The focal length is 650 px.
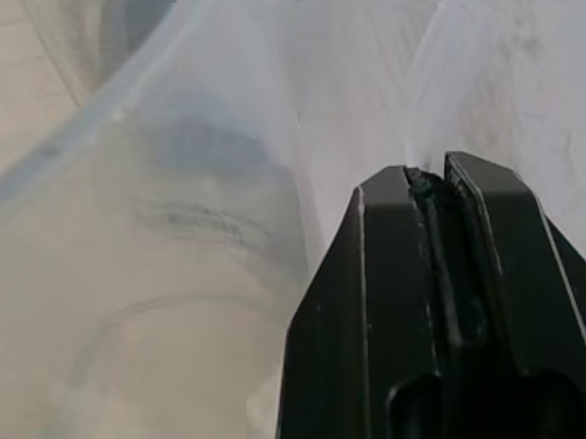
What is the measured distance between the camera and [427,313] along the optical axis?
6.0cm

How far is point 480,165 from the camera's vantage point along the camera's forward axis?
74 mm

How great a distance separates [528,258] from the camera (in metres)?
0.065

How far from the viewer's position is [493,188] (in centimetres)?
6.8

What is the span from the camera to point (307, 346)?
0.199 ft

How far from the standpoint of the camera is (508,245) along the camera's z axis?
0.065 meters
